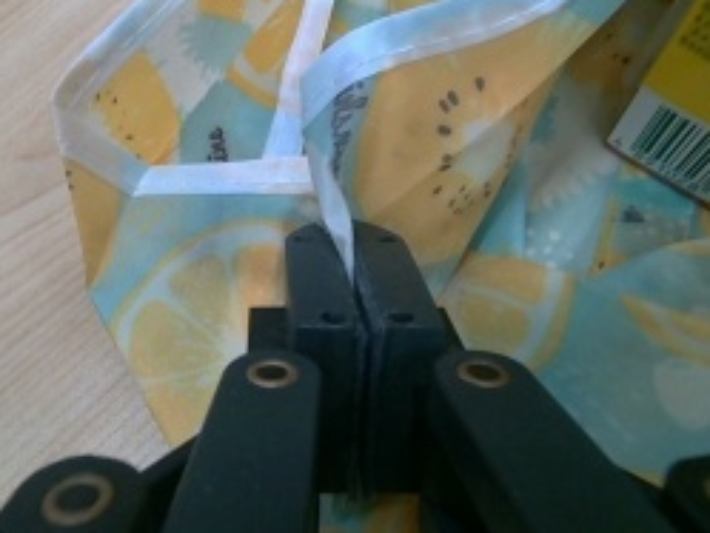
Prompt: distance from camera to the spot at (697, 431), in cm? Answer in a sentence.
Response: Looking through the camera, the spot at (697, 431) is about 9.5 cm away.

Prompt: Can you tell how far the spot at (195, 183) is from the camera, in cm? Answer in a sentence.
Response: The camera sees the spot at (195, 183) at a depth of 11.4 cm.

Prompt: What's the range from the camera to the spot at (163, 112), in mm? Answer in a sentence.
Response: The estimated depth of the spot at (163, 112) from the camera is 130 mm.

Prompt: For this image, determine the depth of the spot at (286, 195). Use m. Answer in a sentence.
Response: From the viewpoint of this photo, the spot at (286, 195) is 0.108 m away.

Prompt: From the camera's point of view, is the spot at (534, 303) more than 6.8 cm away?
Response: Yes.

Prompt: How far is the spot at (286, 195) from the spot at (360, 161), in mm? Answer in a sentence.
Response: The direct distance between the spot at (286, 195) and the spot at (360, 161) works out to 14 mm.

